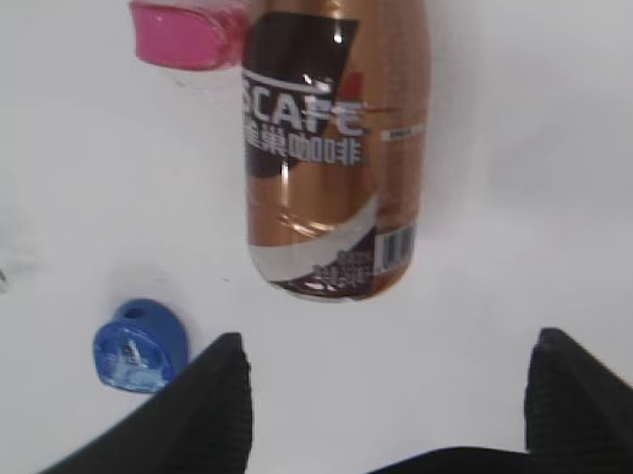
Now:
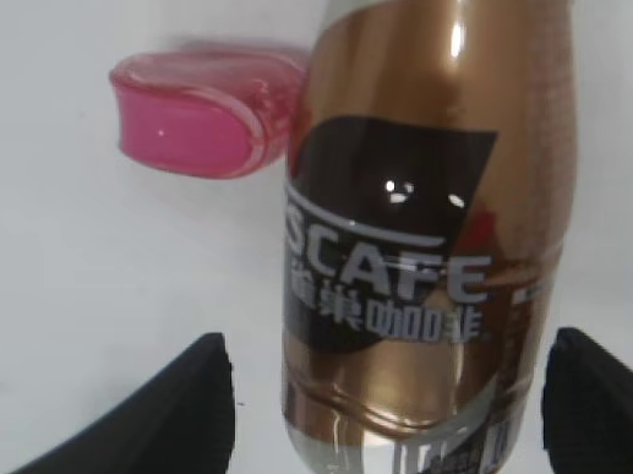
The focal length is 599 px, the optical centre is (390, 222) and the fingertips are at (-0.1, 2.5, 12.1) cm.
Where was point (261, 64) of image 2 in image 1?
[227, 1]
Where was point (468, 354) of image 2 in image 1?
[354, 174]
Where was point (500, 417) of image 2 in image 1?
[385, 229]
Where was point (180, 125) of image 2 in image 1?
[173, 31]
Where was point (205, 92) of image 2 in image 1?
[189, 8]
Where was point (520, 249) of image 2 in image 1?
[382, 101]
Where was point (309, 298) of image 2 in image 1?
[256, 141]
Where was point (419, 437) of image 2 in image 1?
[327, 235]
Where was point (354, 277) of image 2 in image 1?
[280, 119]
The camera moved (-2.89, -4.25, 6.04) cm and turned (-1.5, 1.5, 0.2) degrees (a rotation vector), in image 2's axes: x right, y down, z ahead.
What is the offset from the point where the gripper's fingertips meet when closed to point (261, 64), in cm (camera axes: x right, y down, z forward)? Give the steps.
Same point in image 1: (227, 1)
Lens distortion: small
Corrected for the turn = (227, 1) rotated by (1.5, -1.5, -0.2) degrees = (207, -18)
Shift in y = -18 - 64 = -82 px
Pixels from centre = -18 - 222 = -240 px
Depth = (focal length * move down - pixels from centre * move ahead) / shift = (599 * (-4.25) - (-240) * 6.04) / (-82) = (-2545.75 - (-1449.6)) / (-82) = -1096.15 / (-82) = 13.4 cm
Right of the camera = (x - centre x) * depth / focal length = (261 - 390) * 13.4 / 599 = -2.9 cm
Down from the camera = (y - centre y) * depth / focal length = (64 - 222) * 13.4 / 599 = -3.5 cm
From the fingertips = (right, down, depth) - fingertips = (-2.9, -3.5, 13.4) - (-0.1, 2.5, 12.1) = (-2.8, -6.0, 1.3) cm
Between the fingers? no
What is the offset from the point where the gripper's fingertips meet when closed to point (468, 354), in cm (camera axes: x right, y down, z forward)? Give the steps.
Same point in image 1: (354, 174)
Lens distortion: small
Corrected for the turn = (354, 174) rotated by (1.5, -1.5, -0.2) degrees = (338, 158)
Shift in y = 158 - 354 = -196 px
Pixels from centre = 158 - 222 = -64 px
Depth = (focal length * move down - pixels from centre * move ahead) / shift = (599 * (-4.25) - (-64) * 6.04) / (-196) = (-2545.75 - (-386.56)) / (-196) = -2159.19 / (-196) = 11.0 cm
Right of the camera = (x - centre x) * depth / focal length = (468 - 390) * 11.0 / 599 = 1.4 cm
Down from the camera = (y - centre y) * depth / focal length = (354 - 222) * 11.0 / 599 = 2.4 cm
From the fingertips = (right, down, depth) - fingertips = (1.4, 2.4, 11.0) - (-0.1, 2.5, 12.1) = (1.5, -0.1, -1.1) cm
Between the fingers? yes
